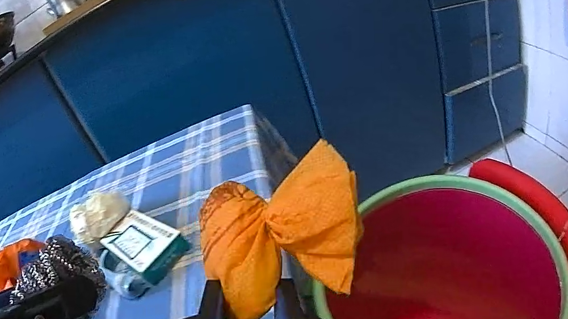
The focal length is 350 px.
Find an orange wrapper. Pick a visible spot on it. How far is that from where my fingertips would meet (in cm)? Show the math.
Where the fingertips would meet: pixel (249, 297), depth ≈ 12.9 cm
Orange wrapper: pixel (274, 245), depth ≈ 12.0 cm
Forward = object depth - fingertip depth = 12.0 - 12.9 = -0.9 cm
Right of the fingertips ≈ 0.8 cm
Down from the fingertips ≈ -2.1 cm
Distance = sqrt(forward^2 + right^2 + down^2) = sqrt((-0.9)^2 + 0.8^2 + (-2.1)^2) = 2.4 cm
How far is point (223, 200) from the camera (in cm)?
13.4
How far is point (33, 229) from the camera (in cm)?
46.9
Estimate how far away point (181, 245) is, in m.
0.294
